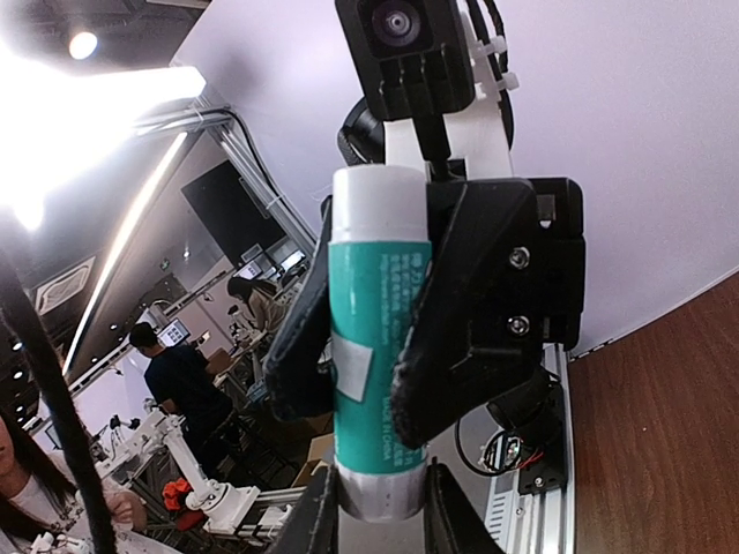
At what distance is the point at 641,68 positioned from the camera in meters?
0.428

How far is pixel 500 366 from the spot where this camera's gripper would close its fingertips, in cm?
4.7

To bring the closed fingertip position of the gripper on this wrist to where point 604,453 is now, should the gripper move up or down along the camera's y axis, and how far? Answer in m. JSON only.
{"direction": "down", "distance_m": 0.176}

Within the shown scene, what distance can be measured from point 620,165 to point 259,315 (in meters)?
3.357

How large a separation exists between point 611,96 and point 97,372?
370.5cm

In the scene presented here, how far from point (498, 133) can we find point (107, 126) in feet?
1.716

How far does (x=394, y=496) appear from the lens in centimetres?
8.0

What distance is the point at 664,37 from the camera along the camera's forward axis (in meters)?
0.393

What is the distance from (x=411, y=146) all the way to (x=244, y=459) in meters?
3.281

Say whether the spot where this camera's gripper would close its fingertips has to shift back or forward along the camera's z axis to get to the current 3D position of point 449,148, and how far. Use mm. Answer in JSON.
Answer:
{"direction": "forward", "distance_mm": 41}

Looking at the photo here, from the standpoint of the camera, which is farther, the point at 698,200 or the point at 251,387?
the point at 251,387

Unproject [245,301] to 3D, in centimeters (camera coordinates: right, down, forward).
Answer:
(-121.4, 25.6, 353.3)

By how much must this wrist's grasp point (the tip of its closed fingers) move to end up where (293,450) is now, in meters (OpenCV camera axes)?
(-0.648, 1.348, 2.772)

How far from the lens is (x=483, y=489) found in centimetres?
50.0

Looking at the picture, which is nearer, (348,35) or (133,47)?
(348,35)

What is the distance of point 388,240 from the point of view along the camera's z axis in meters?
0.078

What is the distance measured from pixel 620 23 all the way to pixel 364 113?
500 millimetres

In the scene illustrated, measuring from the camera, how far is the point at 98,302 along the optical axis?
3.680 m

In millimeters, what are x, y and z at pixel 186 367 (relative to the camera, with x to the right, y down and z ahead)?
(-1348, 665, 2531)

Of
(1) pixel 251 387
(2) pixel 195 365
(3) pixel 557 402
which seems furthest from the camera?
(1) pixel 251 387

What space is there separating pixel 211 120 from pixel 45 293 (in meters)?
3.925

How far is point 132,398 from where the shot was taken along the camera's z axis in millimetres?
2779

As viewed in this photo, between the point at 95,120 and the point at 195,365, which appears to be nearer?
the point at 95,120

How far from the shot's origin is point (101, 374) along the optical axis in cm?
270.3

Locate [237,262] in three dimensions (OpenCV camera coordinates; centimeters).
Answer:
(-29.9, -2.6, 81.6)

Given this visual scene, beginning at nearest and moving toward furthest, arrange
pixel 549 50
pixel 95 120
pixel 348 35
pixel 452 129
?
pixel 348 35
pixel 452 129
pixel 95 120
pixel 549 50

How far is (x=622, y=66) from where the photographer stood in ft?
1.434
